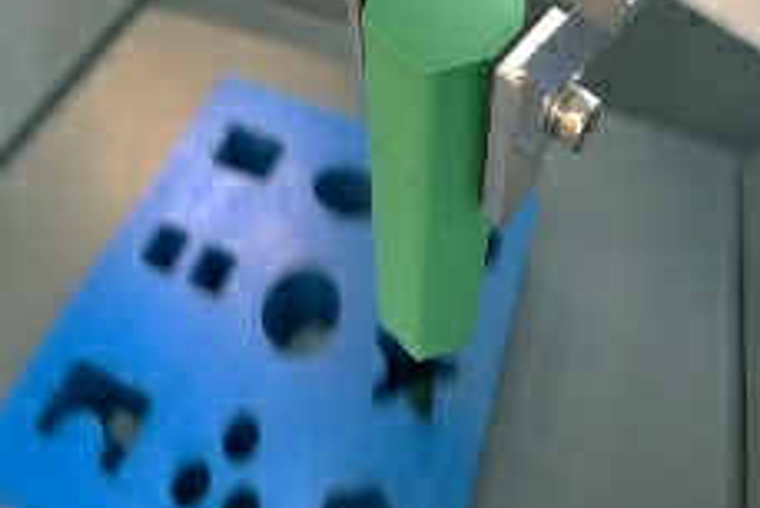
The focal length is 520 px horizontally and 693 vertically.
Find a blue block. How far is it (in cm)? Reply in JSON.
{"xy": [207, 423], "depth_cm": 25.3}
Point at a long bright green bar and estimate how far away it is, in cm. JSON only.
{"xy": [439, 18], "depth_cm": 11.8}
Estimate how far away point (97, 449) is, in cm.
24.6
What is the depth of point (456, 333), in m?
0.176
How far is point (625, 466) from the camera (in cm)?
29.4
